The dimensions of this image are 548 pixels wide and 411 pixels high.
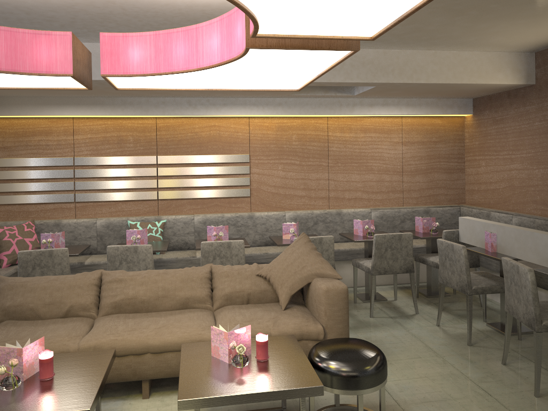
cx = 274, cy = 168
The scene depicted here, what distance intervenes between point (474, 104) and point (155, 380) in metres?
4.78

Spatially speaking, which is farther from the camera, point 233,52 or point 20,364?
point 20,364

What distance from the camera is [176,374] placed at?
290cm

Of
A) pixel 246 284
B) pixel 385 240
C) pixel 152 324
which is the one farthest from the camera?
pixel 385 240

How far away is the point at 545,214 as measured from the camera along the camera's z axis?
472 centimetres

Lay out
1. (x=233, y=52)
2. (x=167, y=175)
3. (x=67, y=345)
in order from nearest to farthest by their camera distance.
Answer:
(x=233, y=52) → (x=67, y=345) → (x=167, y=175)

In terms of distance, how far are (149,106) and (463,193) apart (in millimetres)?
4047

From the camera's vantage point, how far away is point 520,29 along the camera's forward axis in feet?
12.9

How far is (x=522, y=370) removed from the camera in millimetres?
3192

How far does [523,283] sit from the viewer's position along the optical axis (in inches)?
117

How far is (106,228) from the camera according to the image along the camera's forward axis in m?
5.19

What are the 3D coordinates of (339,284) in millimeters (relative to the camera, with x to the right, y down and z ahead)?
(427, 767, 3107)

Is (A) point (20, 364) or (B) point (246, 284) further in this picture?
(B) point (246, 284)

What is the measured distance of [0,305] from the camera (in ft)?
10.4

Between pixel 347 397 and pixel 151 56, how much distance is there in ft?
7.49

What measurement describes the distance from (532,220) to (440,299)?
1414mm

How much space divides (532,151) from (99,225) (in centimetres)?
466

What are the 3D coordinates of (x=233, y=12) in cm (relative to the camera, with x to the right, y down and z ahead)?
(-18, -69, 209)

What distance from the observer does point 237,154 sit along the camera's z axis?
5.59m

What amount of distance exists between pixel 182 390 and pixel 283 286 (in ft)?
4.26

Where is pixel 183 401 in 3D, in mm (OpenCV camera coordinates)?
(-395, 1013, 2059)

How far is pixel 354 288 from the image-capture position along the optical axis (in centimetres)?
475

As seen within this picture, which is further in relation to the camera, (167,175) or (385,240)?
(167,175)
